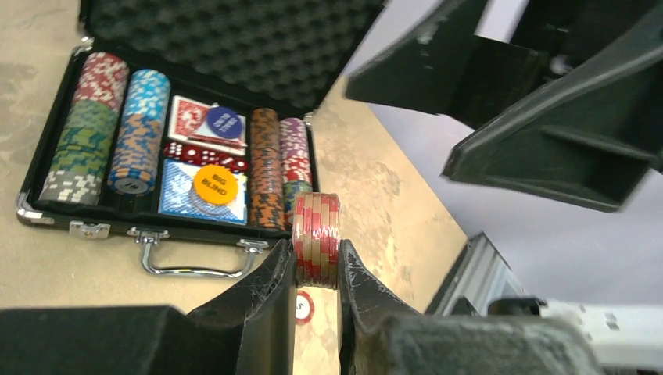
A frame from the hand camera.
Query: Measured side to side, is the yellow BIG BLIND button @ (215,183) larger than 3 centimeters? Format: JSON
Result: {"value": true}
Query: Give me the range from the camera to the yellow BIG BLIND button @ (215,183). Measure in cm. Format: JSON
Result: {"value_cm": 37.0}
